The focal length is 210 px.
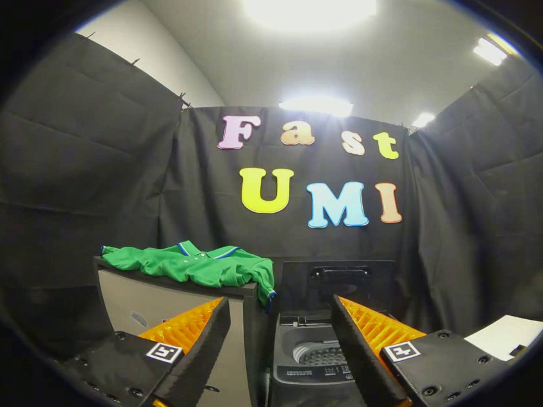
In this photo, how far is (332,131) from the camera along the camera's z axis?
1.37 m

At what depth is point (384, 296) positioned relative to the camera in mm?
528

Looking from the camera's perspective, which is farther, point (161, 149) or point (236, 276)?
point (161, 149)

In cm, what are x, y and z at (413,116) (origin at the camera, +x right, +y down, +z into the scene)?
(233.3, -174.5, 265.1)

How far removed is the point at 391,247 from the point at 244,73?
2710 mm

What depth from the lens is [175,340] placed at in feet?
0.25

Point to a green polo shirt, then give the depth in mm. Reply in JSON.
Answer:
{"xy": [199, 265], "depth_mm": 372}

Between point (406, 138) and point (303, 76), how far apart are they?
5.596 ft

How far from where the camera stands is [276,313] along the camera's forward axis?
0.54 m

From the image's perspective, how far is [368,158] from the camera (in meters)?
1.31

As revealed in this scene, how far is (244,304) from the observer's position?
0.937ft

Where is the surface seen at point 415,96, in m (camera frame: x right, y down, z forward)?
(2.068, -1.897, 2.159)

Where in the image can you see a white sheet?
(506, 335)

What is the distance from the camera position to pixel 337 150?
51.98 inches

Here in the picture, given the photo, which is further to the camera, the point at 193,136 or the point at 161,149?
the point at 193,136

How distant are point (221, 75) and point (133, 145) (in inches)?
78.62

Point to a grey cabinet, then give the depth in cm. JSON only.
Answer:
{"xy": [170, 312], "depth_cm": 28.3}

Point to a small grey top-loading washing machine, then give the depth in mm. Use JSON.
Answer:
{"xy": [311, 362], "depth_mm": 394}

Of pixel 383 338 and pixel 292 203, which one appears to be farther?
pixel 292 203

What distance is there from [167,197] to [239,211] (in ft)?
1.45

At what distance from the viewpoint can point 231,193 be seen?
4.051 ft
